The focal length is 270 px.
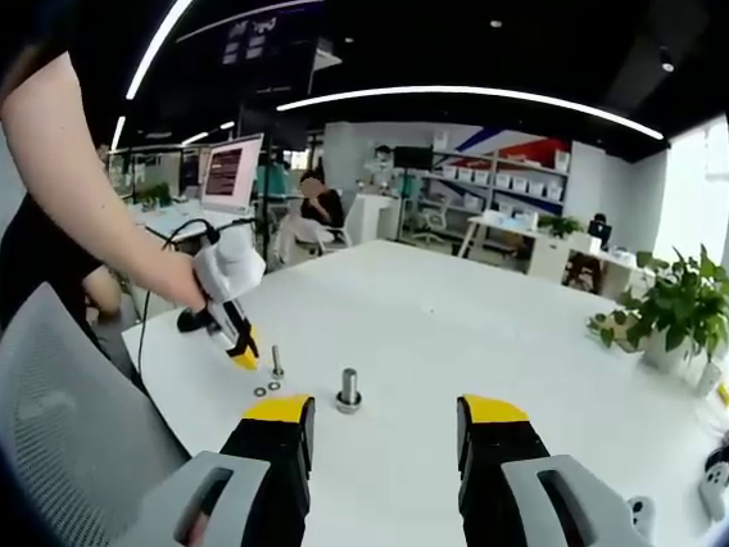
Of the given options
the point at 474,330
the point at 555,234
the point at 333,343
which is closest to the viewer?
the point at 333,343

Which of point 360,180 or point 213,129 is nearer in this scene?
point 213,129

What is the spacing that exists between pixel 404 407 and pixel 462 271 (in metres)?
0.730

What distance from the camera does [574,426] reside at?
0.280 metres

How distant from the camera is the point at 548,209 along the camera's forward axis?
3.967 metres

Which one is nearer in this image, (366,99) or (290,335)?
(290,335)

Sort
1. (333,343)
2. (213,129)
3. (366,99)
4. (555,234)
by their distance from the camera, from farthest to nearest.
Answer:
(366,99)
(213,129)
(555,234)
(333,343)

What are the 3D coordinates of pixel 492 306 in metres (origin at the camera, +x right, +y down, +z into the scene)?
(0.359, 0.092, 0.701)

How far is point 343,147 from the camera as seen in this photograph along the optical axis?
5848 mm

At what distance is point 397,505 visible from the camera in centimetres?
20.5

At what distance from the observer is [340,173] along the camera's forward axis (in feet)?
19.799

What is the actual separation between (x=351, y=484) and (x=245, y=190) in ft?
2.459

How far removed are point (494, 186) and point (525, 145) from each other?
3.599 feet

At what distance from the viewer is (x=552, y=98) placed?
2397 millimetres

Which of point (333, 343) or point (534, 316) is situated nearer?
point (333, 343)

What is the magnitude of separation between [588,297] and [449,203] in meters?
4.475

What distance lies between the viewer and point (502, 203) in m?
4.485

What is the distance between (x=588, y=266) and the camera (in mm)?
2788

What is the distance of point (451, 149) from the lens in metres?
4.903

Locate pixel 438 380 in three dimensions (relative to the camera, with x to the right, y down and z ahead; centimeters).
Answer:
(12.0, 17.6, 41.0)

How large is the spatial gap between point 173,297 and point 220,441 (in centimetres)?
18.4

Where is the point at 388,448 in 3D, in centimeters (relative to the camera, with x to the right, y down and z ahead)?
(2.7, 21.4, 28.1)

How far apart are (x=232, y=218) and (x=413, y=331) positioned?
56.6 centimetres
